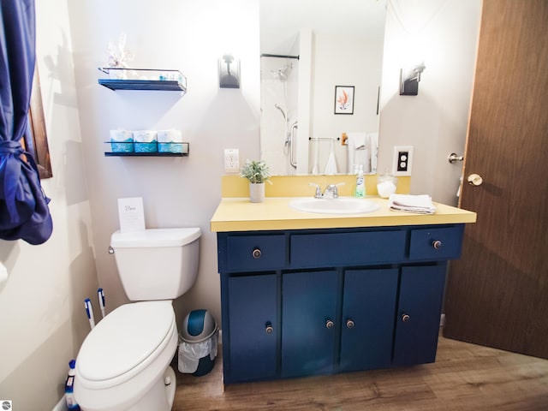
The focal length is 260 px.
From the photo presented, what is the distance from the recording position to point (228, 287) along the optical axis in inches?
44.0

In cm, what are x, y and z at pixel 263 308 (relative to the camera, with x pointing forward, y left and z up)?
(116, 5, -46)

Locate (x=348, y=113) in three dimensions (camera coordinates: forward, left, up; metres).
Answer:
(1.51, -0.44, 0.54)

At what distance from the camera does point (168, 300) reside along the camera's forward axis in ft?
4.42

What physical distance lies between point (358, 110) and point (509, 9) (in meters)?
0.85

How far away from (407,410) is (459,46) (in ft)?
6.42

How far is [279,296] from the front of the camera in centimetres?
116

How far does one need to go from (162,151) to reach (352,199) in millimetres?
1059

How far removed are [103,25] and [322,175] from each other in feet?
4.51

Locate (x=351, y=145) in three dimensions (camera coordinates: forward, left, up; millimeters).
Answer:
(1550, -461, 359)

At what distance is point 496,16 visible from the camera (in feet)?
4.36

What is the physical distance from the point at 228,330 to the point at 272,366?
0.28 m

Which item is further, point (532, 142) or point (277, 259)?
point (532, 142)

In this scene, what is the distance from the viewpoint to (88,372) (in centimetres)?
87

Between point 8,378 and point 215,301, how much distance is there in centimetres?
90

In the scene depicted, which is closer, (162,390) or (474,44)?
(162,390)

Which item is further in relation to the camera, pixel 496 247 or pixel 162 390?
pixel 496 247

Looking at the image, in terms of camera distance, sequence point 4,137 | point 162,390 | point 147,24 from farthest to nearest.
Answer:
point 147,24, point 162,390, point 4,137

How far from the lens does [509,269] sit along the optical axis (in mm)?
1508

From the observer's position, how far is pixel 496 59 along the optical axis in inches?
53.6

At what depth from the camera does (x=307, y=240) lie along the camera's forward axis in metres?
1.10

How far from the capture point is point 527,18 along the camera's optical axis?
132 cm

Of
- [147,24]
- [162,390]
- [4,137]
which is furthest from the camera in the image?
[147,24]
